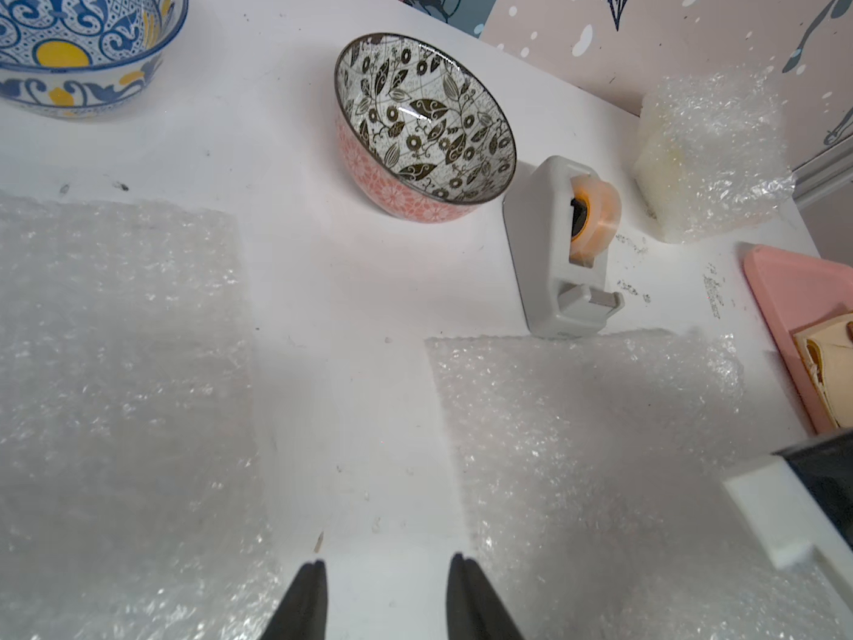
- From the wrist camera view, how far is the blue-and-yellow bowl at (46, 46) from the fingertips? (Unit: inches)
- 11.1 inches.
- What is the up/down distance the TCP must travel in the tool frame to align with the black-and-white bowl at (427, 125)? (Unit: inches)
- 3.5 inches up.
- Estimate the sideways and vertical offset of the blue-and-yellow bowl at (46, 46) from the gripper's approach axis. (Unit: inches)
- 6.8 inches to the left, 4.8 inches up.
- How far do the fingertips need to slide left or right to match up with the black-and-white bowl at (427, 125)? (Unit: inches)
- 1.1 inches to the right.
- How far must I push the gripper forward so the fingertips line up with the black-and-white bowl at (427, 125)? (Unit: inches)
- 10.0 inches.
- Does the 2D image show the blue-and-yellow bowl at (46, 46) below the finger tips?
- No.
